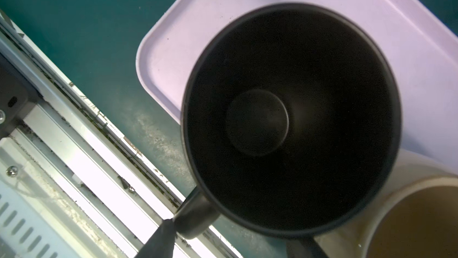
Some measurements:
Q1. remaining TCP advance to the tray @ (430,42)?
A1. Looks like 12.9 centimetres.

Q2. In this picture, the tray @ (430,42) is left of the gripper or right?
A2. Right!

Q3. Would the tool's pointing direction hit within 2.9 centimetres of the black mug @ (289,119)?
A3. Nope.

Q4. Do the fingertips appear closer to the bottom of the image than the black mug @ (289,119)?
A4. Yep.

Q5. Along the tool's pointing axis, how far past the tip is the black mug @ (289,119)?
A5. 7.8 centimetres forward.

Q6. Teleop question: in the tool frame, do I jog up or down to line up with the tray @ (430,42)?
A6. It's up.

